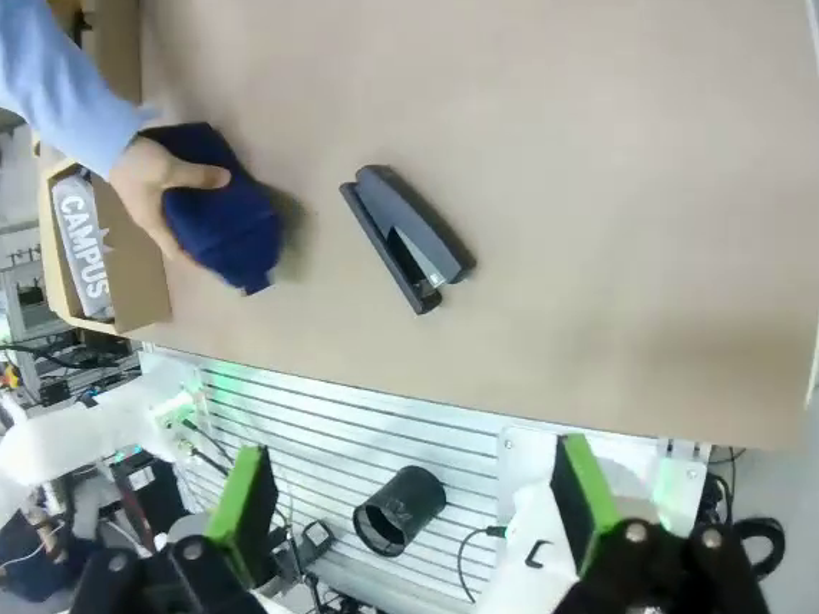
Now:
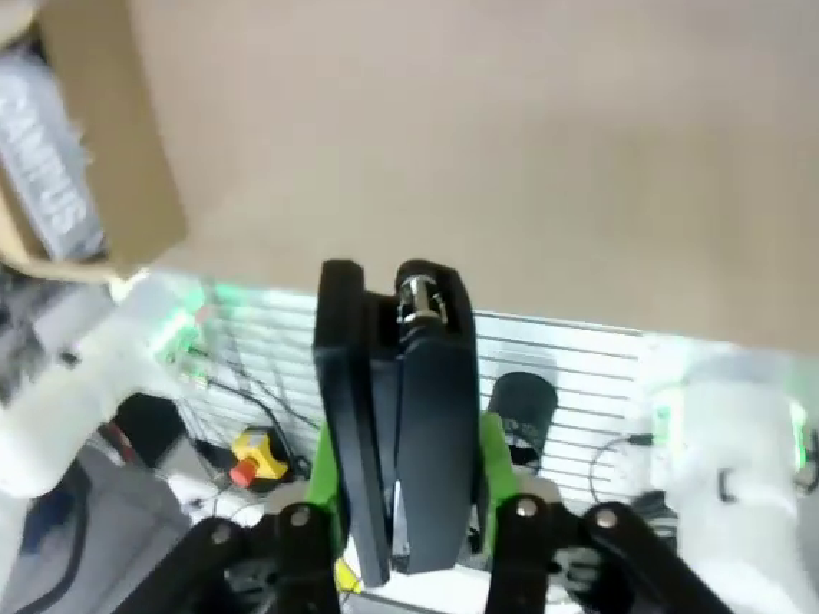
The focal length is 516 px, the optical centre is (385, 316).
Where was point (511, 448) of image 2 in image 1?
[384, 521]
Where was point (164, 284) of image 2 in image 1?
[176, 369]
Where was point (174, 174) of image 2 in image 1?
[166, 271]
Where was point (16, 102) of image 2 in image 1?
[77, 203]
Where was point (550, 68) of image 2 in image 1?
[342, 206]
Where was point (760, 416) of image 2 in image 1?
hidden
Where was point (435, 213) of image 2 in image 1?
[293, 306]
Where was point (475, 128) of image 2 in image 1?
[309, 248]
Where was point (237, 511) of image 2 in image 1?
hidden
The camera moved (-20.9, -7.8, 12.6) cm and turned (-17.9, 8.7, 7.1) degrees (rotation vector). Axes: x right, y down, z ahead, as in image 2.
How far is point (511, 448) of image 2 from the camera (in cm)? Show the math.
In image 1: (384, 521)
Lens distortion: too large to triangulate
Depth by eye ≈ 51.7 cm
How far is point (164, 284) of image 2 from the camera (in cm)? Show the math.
In image 1: (176, 369)
Lens distortion: too large to triangulate
Depth by eye ≈ 73.0 cm
